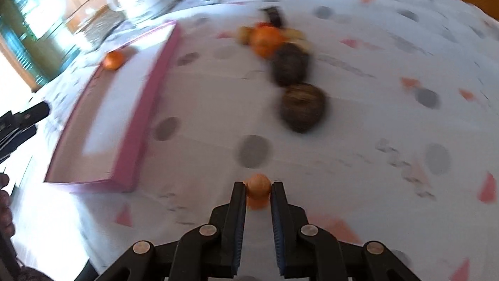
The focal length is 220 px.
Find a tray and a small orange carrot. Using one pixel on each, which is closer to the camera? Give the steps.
Tray: pixel (153, 96), depth: about 24.1 cm
Small orange carrot: pixel (257, 189), depth: about 11.7 cm
Compare the depths: 11.7 < 24.1
Closer: small orange carrot
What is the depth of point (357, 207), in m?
0.137
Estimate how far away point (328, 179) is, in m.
0.155
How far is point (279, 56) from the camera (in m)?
0.204
